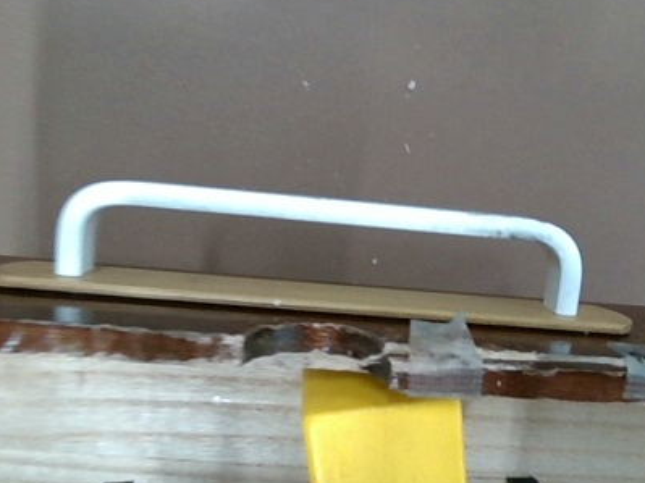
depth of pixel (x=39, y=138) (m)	0.334
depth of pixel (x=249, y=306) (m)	0.192
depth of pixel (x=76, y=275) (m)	0.196
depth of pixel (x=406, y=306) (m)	0.193
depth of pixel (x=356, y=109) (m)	0.332
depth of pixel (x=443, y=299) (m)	0.207
